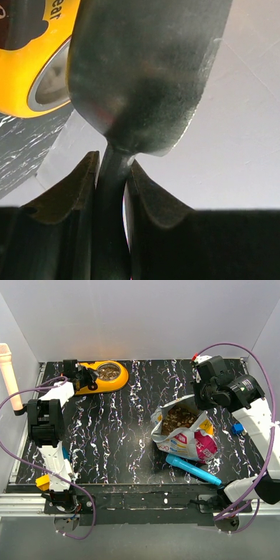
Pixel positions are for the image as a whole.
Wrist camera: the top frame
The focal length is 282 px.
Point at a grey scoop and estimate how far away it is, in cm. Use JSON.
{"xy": [149, 44], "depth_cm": 8.6}
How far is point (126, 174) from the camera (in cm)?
11.0
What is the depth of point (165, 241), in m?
0.047
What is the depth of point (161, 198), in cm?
8.6
